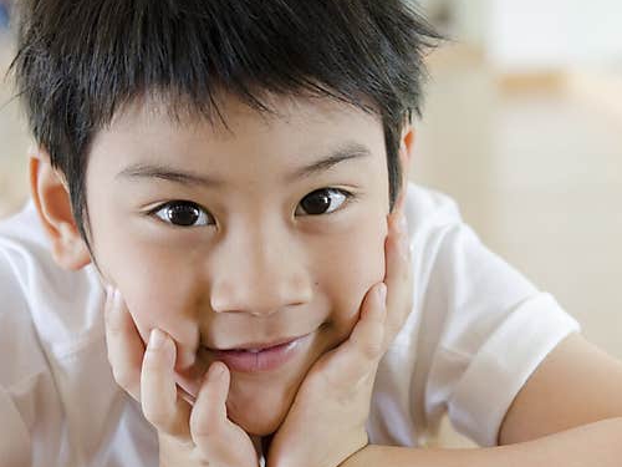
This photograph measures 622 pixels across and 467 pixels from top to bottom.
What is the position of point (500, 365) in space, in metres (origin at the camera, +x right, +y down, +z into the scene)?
(0.12, 0.08, 0.92)

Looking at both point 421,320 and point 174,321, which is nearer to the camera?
point 174,321

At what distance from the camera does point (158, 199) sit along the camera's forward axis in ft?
2.41

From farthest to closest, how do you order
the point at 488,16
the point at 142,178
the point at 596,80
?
the point at 488,16 > the point at 596,80 > the point at 142,178

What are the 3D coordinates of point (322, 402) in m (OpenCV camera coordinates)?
(0.01, 0.09, 0.78)

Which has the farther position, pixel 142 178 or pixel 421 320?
pixel 421 320

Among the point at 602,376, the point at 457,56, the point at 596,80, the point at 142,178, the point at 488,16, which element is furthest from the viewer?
the point at 457,56

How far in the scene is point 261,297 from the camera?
72 centimetres

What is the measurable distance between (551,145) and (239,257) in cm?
330

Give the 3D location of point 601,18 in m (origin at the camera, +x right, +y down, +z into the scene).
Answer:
(1.44, -1.07, 7.26)

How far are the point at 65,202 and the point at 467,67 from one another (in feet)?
27.7

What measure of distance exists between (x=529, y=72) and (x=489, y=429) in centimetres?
597

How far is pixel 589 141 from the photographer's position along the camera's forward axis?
4.01m

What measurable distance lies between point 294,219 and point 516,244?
4.80 feet

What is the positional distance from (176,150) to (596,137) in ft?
11.5

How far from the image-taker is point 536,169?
10.7ft

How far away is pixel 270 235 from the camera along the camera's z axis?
71 centimetres

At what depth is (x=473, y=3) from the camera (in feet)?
55.2

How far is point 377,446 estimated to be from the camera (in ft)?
2.71

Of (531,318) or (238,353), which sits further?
(531,318)

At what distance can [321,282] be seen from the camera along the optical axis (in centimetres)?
75

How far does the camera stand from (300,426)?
79cm

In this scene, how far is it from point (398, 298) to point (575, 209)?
1779mm
